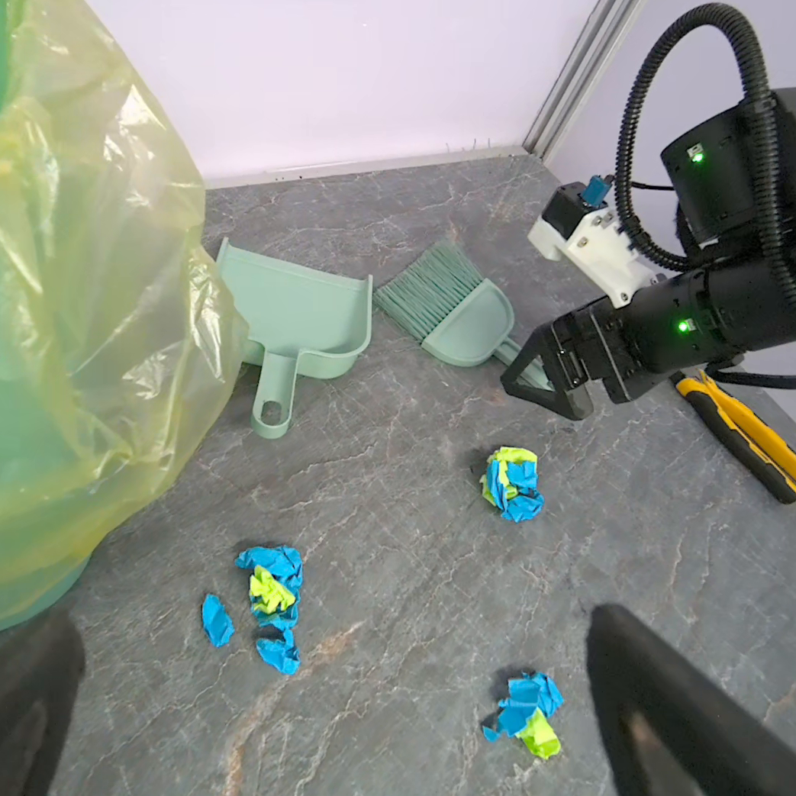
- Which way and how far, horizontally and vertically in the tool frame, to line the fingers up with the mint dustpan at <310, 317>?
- 0.004 metres left; 0.098 metres down
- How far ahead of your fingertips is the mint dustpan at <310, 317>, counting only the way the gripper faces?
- ~0.364 metres
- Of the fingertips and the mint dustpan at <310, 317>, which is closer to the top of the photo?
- the mint dustpan at <310, 317>
